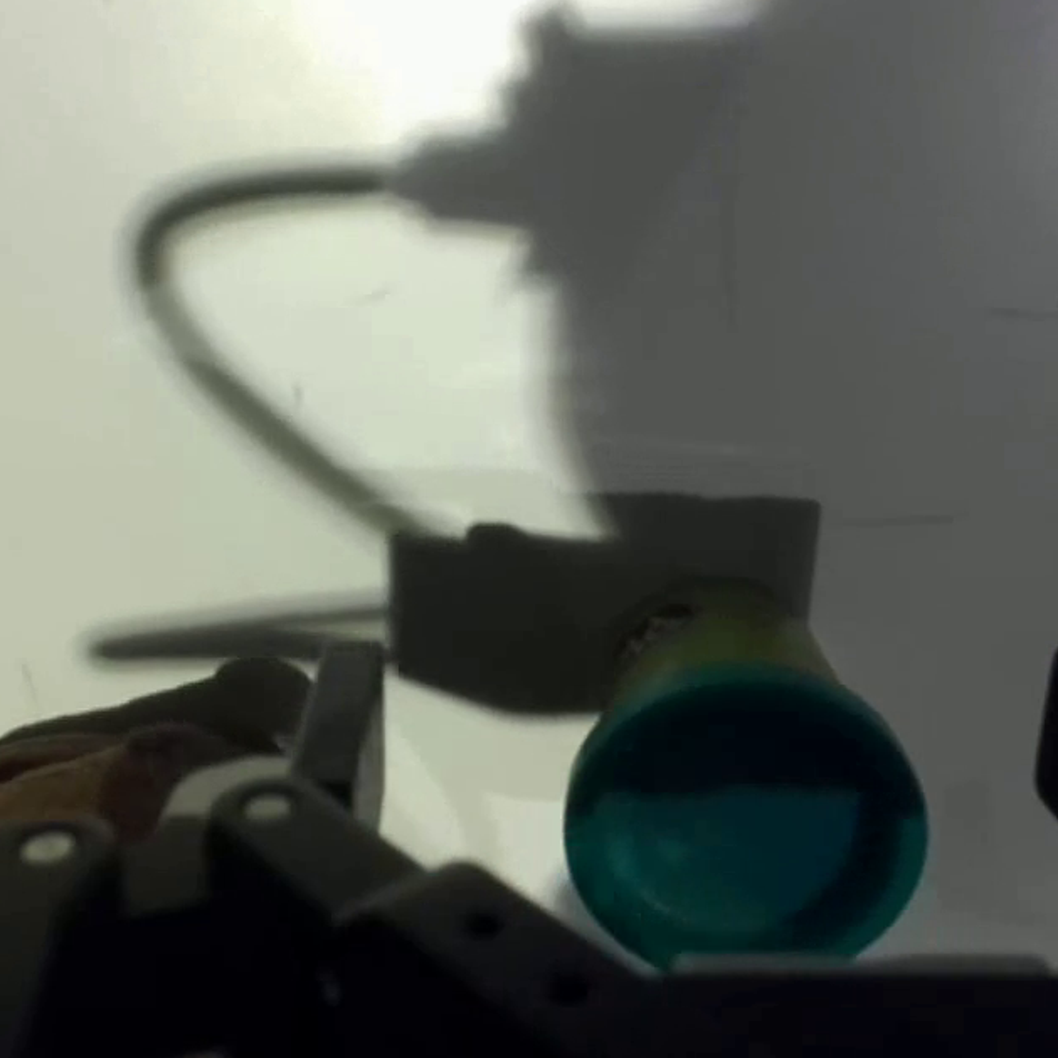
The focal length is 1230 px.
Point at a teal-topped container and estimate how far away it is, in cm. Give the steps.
Position in the image: (744, 826)
Endpoints: (570, 782), (909, 764)
Apparent span = √((909 − 570)² + (782 − 764)²) = 339 px
Real span ≈ 4.7 cm
Distance from the camera = focal length × real span ÷ apparent span = 1230 × 4.7 ÷ 339 = 17.1 cm
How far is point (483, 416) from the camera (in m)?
0.214
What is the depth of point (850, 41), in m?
0.188
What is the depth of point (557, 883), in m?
0.246
